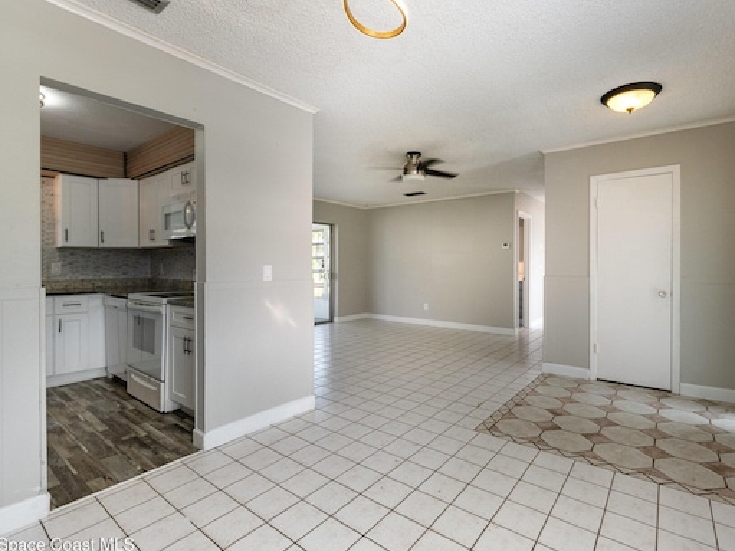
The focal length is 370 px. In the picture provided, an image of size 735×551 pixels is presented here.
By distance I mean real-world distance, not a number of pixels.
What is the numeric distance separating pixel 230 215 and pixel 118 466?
5.67 feet

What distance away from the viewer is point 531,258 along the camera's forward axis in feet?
24.1

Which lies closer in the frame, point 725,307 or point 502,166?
point 725,307

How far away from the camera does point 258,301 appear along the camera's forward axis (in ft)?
9.54

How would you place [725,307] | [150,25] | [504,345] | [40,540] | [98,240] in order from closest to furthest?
[40,540] < [150,25] < [725,307] < [98,240] < [504,345]

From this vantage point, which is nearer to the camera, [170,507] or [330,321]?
[170,507]

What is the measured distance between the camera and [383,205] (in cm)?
815

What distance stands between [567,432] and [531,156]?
3186 mm

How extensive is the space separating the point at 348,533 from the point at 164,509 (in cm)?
97

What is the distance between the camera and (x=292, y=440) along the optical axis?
8.96 ft

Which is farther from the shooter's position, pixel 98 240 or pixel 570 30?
pixel 98 240

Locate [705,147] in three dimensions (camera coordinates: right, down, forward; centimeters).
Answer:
(319, -121, 320)

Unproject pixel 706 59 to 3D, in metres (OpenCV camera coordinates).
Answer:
(2.23, -1.42, 2.21)

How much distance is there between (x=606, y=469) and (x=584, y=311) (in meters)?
2.08

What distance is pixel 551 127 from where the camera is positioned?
11.3ft

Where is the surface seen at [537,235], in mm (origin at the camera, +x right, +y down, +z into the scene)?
(3636, -864, 7589)

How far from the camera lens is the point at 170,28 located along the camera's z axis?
86.3 inches

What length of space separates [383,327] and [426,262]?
158 cm

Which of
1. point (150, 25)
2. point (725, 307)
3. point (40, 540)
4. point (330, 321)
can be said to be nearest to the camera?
point (40, 540)

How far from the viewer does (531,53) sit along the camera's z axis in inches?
88.1

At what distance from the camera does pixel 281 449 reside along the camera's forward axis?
8.56ft

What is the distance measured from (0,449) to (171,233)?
236 centimetres

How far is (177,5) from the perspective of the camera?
1983 millimetres
